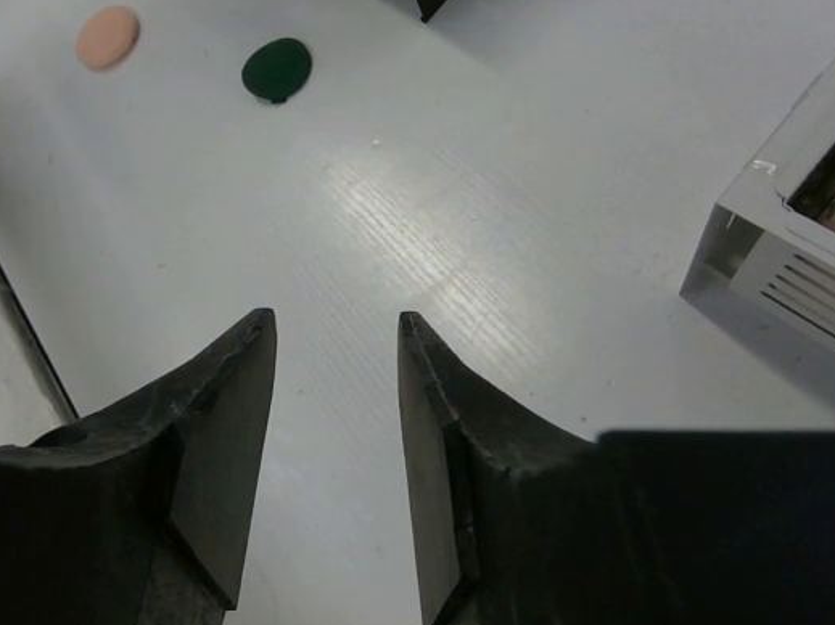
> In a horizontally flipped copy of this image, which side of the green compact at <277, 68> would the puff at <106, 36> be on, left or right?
right
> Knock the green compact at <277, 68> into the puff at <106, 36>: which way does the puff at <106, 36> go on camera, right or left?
left
